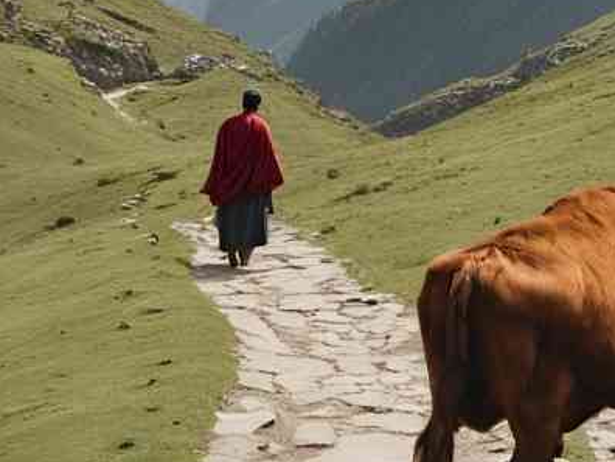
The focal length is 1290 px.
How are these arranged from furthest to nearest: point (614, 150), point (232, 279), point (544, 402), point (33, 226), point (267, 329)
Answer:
point (33, 226), point (614, 150), point (232, 279), point (267, 329), point (544, 402)

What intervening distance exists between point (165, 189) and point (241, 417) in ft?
91.4

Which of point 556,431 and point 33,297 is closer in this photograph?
point 556,431

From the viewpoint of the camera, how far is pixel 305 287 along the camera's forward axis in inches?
896

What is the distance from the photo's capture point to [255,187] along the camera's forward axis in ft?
82.4

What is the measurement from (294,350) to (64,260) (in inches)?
506

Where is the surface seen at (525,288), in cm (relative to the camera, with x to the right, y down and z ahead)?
(157, 41, 924)

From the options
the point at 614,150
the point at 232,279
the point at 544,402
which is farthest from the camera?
the point at 614,150

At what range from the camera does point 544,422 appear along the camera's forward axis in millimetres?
9215

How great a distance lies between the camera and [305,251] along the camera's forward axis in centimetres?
2717

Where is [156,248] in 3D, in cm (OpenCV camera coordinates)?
(-331, 37, 2835)

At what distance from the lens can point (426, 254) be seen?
24.2 meters

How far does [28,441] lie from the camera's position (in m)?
14.3

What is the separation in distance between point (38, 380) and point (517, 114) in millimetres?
36101

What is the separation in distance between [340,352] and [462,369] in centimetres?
829

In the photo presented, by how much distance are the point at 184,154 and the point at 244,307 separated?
32.9m

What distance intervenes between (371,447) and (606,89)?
36452mm

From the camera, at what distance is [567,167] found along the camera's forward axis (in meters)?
32.2

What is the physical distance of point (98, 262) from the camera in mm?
27885

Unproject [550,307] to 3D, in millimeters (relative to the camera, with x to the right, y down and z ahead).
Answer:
(1766, 553, 9328)

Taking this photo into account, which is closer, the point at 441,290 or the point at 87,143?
the point at 441,290

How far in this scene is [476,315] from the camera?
9.27 metres
